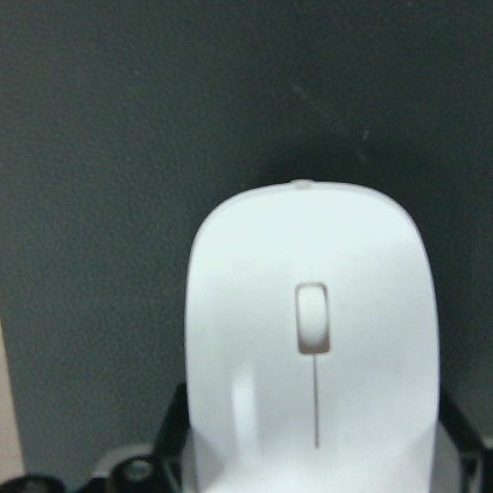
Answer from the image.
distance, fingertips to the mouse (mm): 51
